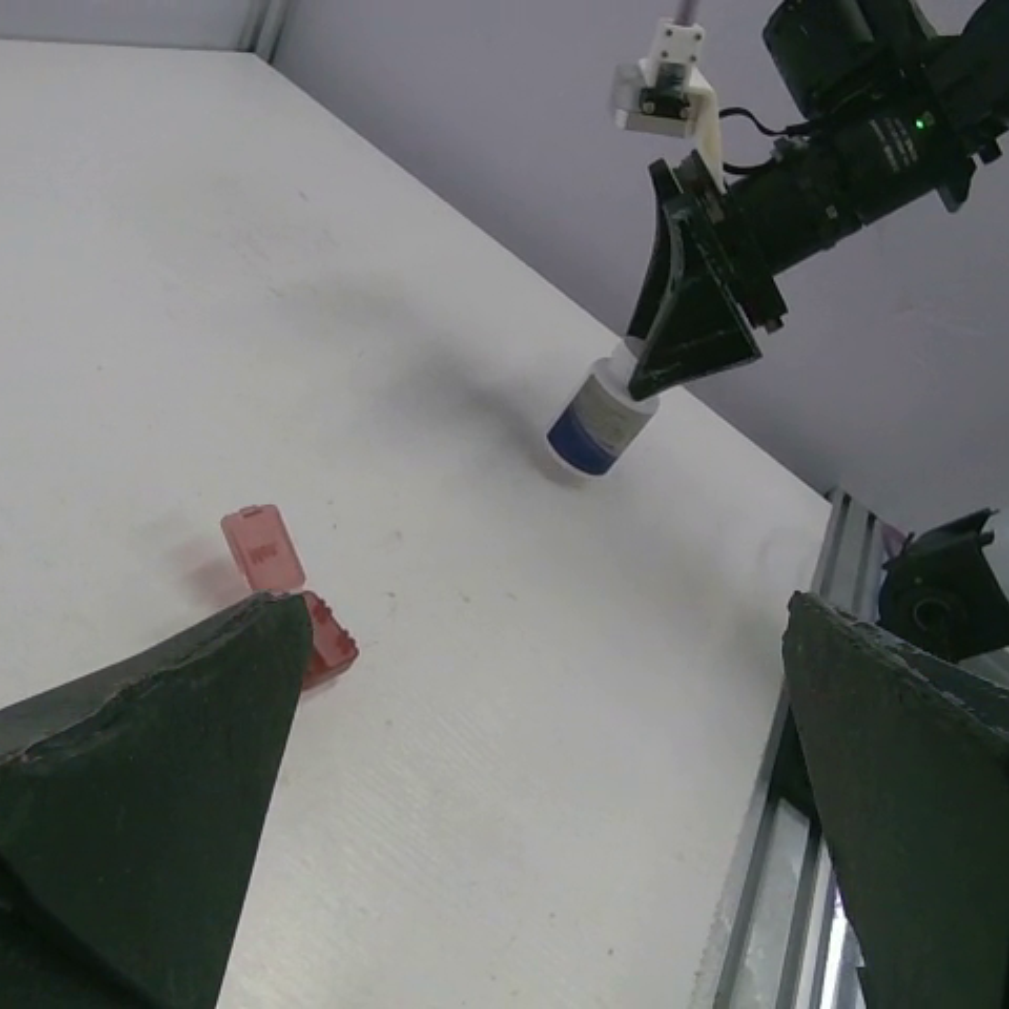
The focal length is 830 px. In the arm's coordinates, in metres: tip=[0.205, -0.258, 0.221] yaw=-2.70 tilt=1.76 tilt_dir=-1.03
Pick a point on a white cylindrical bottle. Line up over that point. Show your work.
White cylindrical bottle: at (602, 421)
Going straight down, the gripper lands at: (240, 1007)
Error right in the image: about 0.110 m
Error up in the image: about 0.341 m
Image right, in the arm's axes = (cos(yaw), sin(yaw)) = (cos(-2.70), sin(-2.70)) = (-0.904, -0.427)
Image up, in the arm's axes = (-sin(yaw), cos(yaw)) = (0.427, -0.904)
Move = error right * image right + error up * image up = 0.110 * (-0.904, -0.427) + 0.341 * (0.427, -0.904) = (0.046, -0.355) m
Goal = tip + move = (0.205, -0.258) + (0.046, -0.355) = (0.251, -0.613) m
Length of the move = sqrt(0.046^2 + (-0.355)^2) = 0.358 m
Lined up before the move (within 0.02 m)? 0.358 >= 0.02, so no
